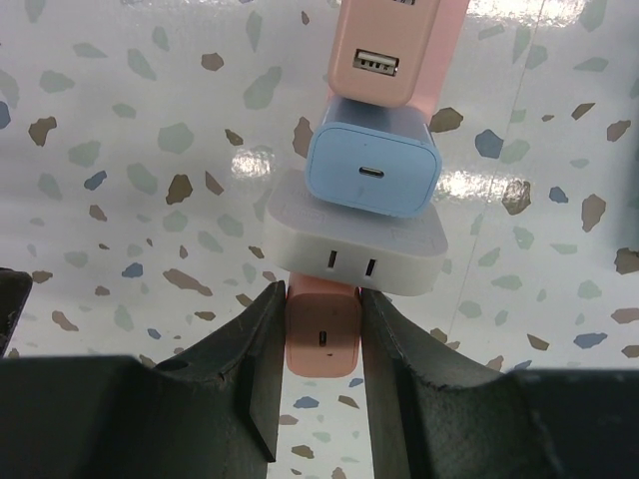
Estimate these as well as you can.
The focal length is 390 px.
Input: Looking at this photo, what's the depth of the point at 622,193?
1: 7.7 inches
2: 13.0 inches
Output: 1
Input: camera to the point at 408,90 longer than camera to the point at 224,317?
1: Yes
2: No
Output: 2
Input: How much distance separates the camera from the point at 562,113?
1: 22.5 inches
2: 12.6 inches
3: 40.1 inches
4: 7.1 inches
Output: 4
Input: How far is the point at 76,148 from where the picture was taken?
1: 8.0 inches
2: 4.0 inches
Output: 1
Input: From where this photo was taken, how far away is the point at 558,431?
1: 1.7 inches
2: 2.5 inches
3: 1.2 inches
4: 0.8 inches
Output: 3
